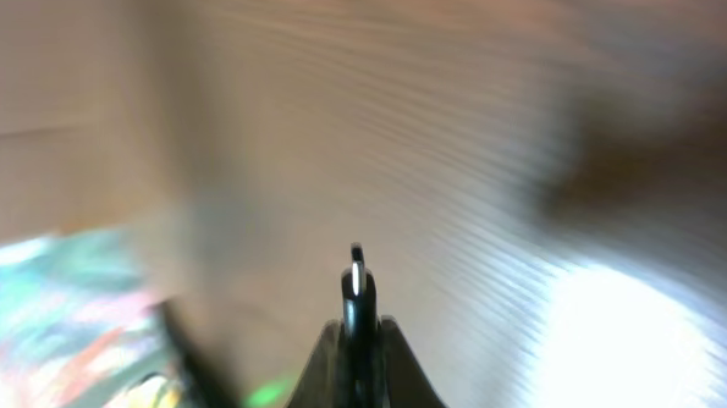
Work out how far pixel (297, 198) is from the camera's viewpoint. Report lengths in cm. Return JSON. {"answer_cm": 18.8}
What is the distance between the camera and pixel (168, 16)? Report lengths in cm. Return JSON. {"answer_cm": 23.6}
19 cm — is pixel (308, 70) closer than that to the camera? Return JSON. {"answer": true}
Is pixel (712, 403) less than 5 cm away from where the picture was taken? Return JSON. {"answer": false}
